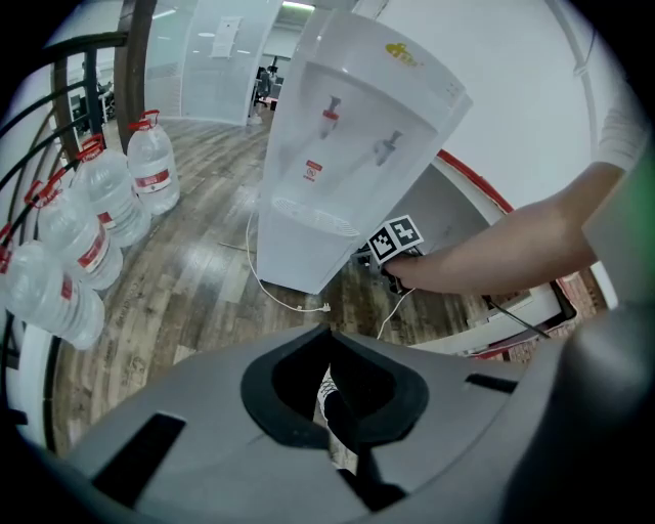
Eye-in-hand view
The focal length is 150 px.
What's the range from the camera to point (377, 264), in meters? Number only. 0.338
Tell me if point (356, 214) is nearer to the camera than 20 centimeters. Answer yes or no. No.
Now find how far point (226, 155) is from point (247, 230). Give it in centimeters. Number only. 108.0
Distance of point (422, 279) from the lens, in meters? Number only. 0.255
